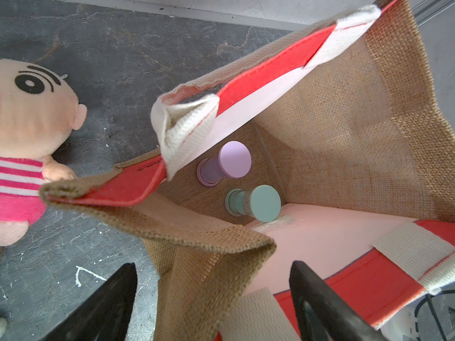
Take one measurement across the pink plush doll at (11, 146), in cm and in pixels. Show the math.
Actual size ~ 17.8 cm
Endpoints: (11, 60), (11, 243)
Size in pixels = 243 - 60 = 183 px
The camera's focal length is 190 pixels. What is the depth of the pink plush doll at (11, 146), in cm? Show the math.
Distance = focal length * actual size / size in pixels = 190 * 17.8 / 183 = 18.5 cm
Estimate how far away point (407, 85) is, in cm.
15.0
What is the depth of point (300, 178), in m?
0.292
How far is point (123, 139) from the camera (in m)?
0.295
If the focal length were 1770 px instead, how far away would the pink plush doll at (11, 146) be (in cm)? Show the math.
Distance = focal length * actual size / size in pixels = 1770 * 17.8 / 183 = 172.2 cm
